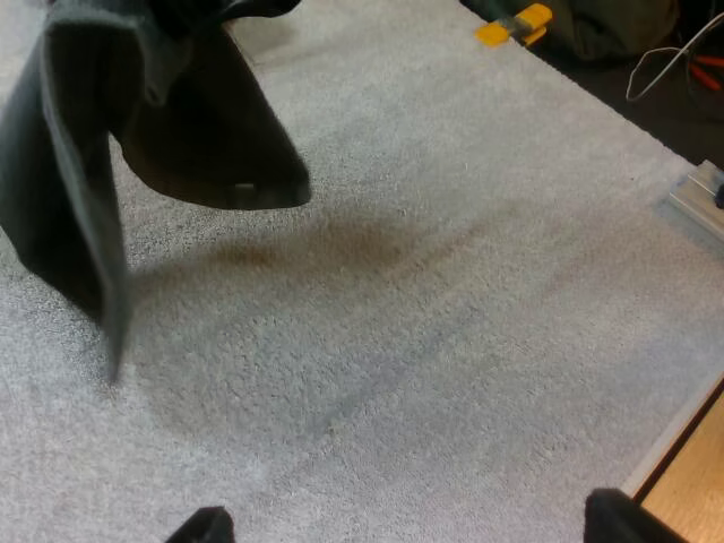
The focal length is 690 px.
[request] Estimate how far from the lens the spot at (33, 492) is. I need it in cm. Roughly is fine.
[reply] 32 cm
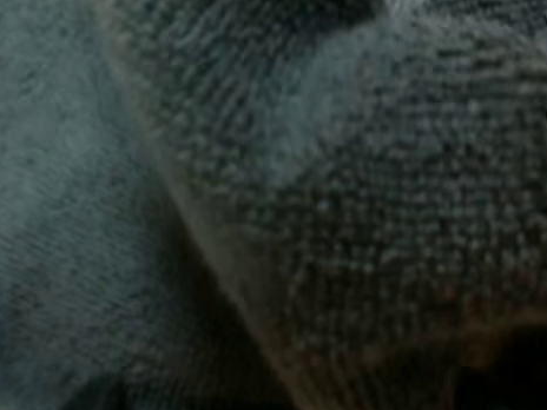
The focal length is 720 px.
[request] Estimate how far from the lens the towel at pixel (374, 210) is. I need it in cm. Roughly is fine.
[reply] 12 cm
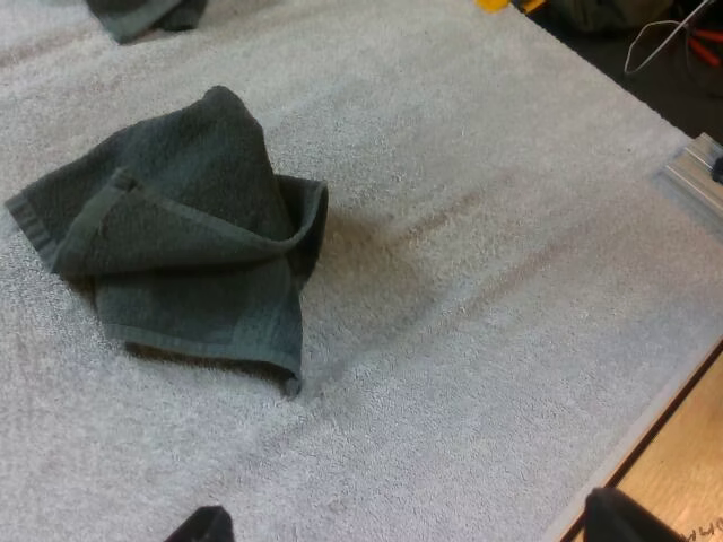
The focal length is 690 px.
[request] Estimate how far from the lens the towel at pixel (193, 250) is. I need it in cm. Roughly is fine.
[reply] 36 cm
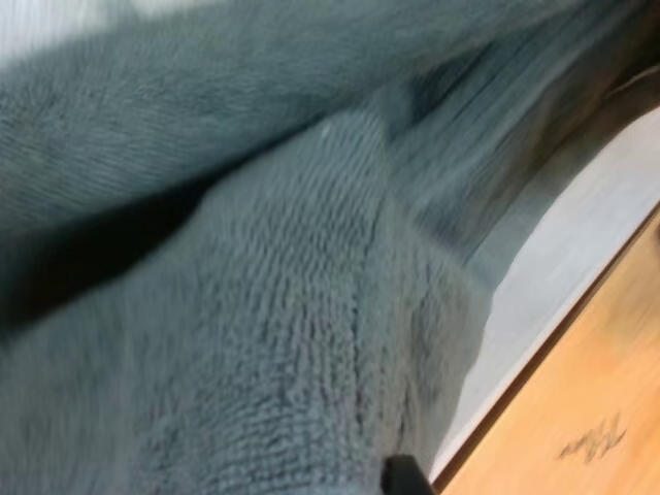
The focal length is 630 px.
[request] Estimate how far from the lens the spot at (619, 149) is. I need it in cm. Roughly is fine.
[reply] 36 cm
